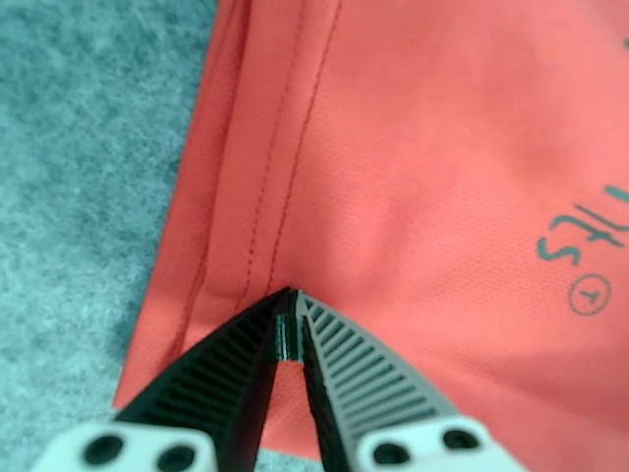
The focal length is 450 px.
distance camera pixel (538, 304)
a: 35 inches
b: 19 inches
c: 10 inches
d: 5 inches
d
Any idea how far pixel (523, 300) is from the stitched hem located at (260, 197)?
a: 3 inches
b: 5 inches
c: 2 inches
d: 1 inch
a
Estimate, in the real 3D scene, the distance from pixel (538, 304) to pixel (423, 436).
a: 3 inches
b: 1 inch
a
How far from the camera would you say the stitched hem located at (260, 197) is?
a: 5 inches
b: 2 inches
a
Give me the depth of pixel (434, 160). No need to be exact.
5 inches
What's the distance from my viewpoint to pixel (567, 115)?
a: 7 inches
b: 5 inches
b
